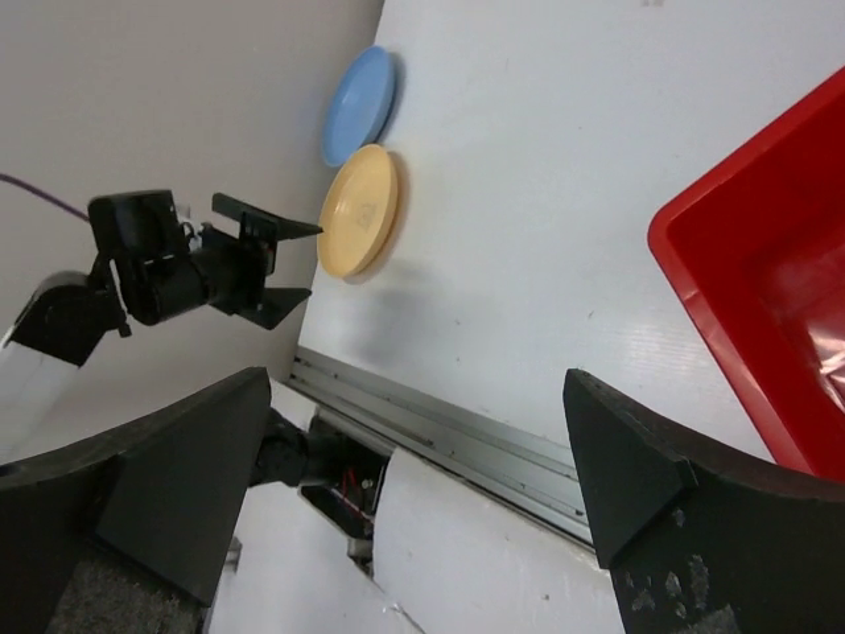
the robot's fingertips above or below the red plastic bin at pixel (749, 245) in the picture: Below
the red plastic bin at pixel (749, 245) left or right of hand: Right
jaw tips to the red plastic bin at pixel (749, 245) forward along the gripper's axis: 15 cm
